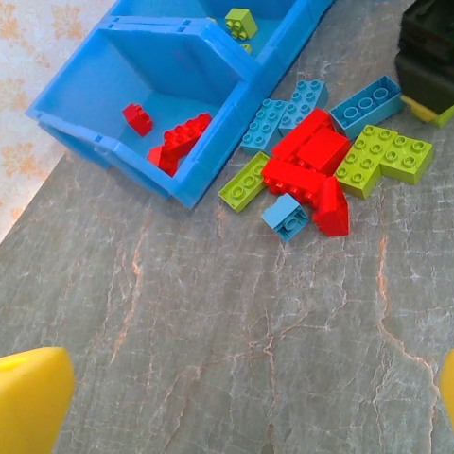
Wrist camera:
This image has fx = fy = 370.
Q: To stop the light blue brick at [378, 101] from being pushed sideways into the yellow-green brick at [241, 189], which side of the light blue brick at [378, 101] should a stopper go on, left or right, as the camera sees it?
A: Left
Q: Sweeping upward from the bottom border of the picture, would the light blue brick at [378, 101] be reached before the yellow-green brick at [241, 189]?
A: No
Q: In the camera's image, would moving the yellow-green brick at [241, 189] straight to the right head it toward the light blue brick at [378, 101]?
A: Yes
